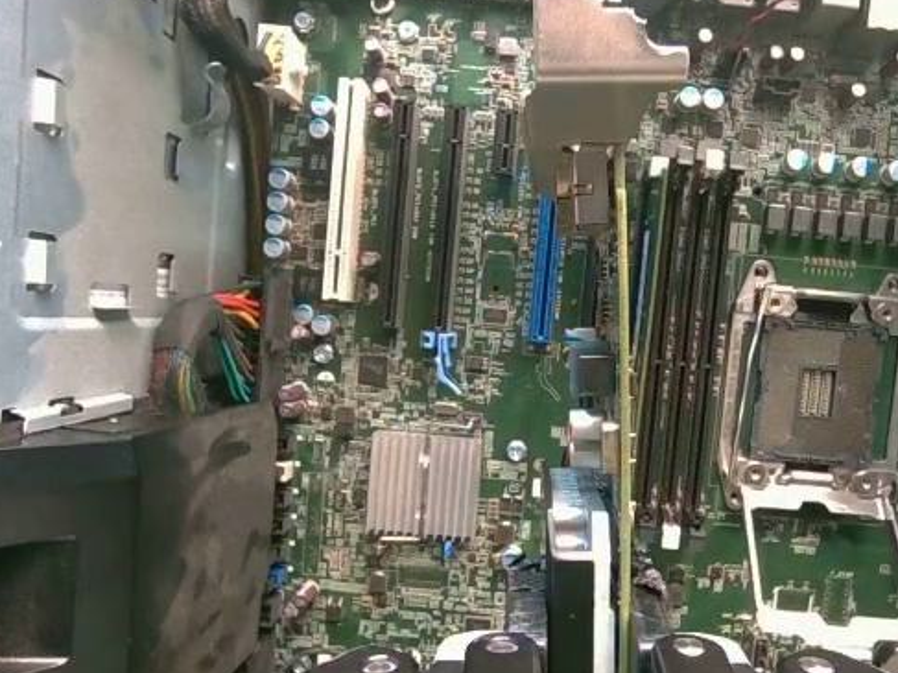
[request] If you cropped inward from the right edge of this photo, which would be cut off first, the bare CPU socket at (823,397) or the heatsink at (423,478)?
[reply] The bare CPU socket
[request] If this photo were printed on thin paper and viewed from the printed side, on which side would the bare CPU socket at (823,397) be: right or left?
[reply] Right
